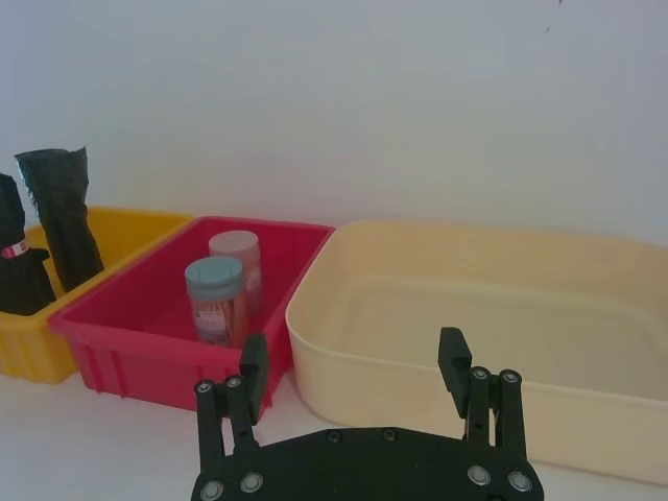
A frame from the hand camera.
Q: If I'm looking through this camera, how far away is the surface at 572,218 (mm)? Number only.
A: 472
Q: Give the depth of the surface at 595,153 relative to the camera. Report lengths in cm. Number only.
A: 44
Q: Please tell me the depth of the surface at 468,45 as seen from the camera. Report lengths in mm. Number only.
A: 422
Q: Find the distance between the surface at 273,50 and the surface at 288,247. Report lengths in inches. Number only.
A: 9
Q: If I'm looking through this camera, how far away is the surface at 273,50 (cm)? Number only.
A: 46
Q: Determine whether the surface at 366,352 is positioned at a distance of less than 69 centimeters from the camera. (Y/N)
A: Y
